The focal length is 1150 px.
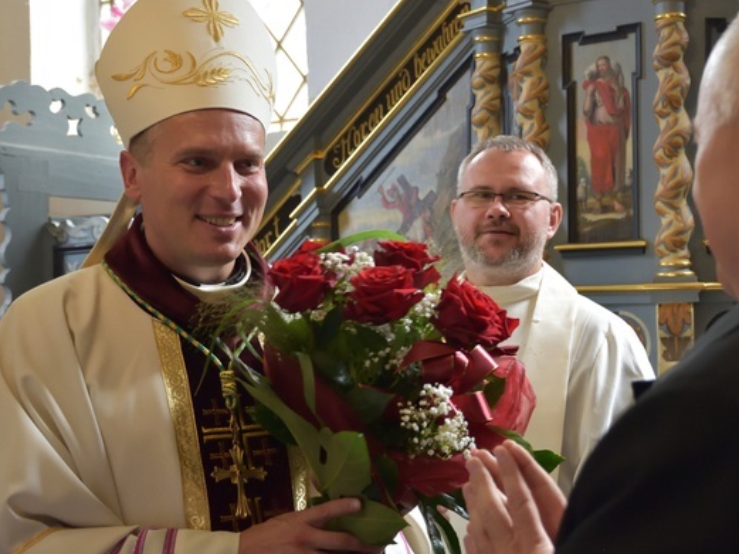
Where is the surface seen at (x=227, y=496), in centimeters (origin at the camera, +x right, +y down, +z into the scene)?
(-30, 46, 242)

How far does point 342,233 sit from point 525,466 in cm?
571

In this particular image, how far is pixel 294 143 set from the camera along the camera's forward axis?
7430 mm

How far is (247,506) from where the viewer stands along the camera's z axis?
2425mm

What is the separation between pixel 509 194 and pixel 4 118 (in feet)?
26.7

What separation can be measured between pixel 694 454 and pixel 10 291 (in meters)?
8.75

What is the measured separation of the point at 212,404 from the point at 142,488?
0.24 m

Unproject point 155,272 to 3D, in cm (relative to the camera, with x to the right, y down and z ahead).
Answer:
(-47, -1, 255)

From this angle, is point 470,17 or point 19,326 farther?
point 470,17

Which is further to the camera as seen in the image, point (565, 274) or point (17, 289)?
point (17, 289)

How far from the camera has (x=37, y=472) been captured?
2.22 m

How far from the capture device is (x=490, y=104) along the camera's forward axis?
639 centimetres

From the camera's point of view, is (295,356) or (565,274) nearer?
(295,356)

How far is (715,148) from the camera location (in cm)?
138

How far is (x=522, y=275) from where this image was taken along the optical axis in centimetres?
399

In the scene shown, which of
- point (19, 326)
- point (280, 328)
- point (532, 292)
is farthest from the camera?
point (532, 292)

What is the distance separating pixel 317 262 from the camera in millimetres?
2091

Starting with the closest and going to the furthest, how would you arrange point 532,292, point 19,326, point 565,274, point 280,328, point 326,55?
point 280,328
point 19,326
point 532,292
point 565,274
point 326,55

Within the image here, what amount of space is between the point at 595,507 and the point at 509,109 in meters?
5.31

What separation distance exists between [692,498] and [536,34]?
5210 mm

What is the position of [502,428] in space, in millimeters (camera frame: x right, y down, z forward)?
(246, 280, 2114)

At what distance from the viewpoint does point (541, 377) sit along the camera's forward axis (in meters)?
3.65

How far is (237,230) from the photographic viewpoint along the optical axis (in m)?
2.50
